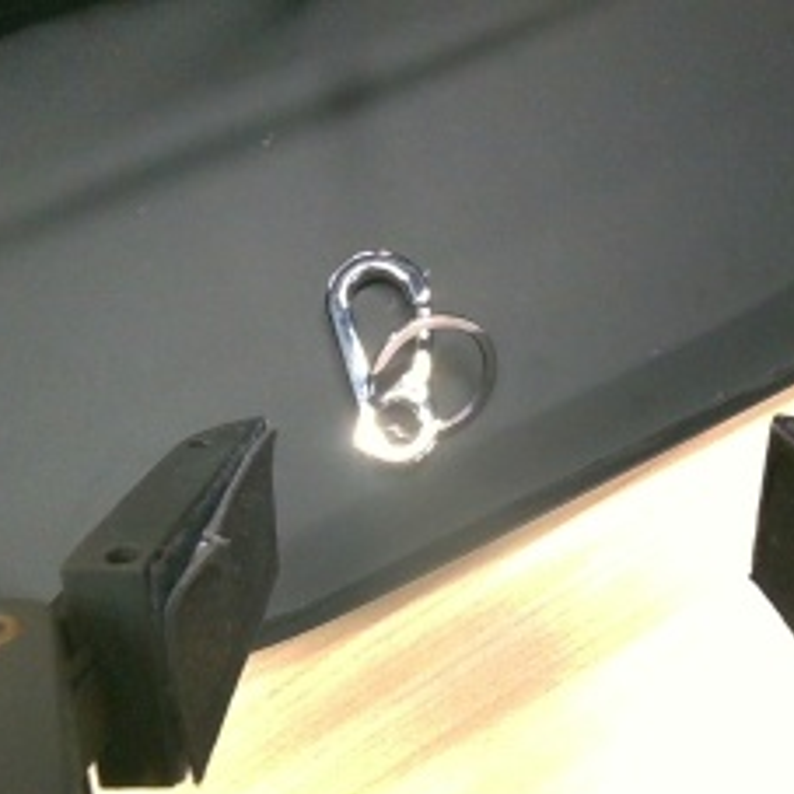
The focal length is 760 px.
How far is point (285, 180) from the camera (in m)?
0.176
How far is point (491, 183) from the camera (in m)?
0.185
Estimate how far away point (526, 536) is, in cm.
17.5
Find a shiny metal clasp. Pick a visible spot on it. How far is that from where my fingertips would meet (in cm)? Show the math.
Where the fingertips would meet: pixel (509, 470), depth ≈ 11.4 cm
Shiny metal clasp: pixel (400, 428), depth ≈ 17.1 cm
Ahead = object depth - fingertip depth = 17.1 - 11.4 = 5.7 cm
Right of the fingertips ≈ -2.0 cm
Down from the fingertips ≈ -0.6 cm
Total distance = √(ahead² + right² + down²) = √(5.7² + (-2.0)² + (-0.6)²) = 6.1 cm
